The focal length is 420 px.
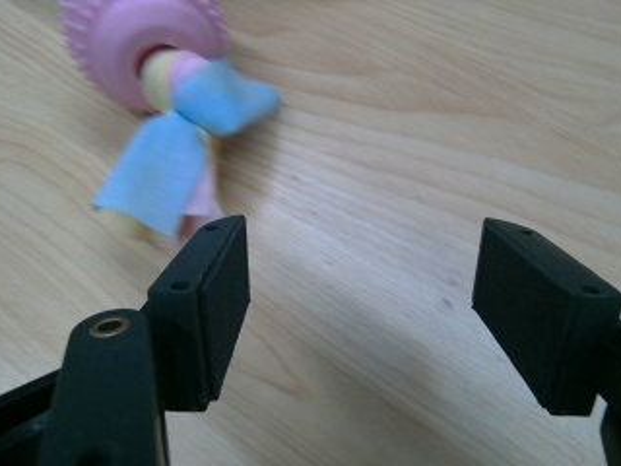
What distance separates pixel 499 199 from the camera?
0.495ft

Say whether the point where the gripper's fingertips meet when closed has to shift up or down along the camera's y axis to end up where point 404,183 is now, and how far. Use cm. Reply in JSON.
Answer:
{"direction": "up", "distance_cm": 2.5}

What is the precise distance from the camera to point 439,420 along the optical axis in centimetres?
11.9

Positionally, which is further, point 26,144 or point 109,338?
point 26,144

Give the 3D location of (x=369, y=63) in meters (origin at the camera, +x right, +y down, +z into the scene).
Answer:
(0.027, -0.076, 0.187)

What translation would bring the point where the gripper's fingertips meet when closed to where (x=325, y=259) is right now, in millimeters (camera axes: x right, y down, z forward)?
(-8, 2, 33)

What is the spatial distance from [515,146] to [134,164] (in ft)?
0.450

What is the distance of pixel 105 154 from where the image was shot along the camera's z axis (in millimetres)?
172

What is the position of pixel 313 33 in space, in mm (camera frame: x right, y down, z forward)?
(2, -94, 198)

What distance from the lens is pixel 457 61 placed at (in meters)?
0.185

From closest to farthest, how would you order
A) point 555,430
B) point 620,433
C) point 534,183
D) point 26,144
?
point 620,433
point 555,430
point 534,183
point 26,144

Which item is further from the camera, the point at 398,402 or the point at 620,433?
the point at 398,402

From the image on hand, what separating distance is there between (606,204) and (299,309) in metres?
0.116

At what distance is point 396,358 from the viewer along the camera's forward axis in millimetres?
127

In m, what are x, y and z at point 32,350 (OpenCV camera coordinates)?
(-0.088, 0.037, 0.136)

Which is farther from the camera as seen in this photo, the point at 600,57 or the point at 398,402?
the point at 600,57

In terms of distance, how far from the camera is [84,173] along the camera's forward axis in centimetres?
16.8

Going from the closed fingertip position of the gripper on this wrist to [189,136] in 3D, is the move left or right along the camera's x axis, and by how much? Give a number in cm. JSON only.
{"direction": "left", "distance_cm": 5.1}

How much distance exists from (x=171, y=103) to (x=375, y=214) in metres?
0.078

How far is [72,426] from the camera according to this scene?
49 mm

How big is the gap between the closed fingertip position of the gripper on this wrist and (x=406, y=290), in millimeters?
34

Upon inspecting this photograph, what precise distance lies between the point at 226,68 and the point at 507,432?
143 millimetres

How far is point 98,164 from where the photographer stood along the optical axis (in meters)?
0.169

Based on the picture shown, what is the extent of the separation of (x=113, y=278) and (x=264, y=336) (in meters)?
0.057

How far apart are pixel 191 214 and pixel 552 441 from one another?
0.123m

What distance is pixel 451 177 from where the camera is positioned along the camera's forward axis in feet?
0.514

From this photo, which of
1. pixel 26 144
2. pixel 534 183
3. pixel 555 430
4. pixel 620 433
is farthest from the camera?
pixel 26 144
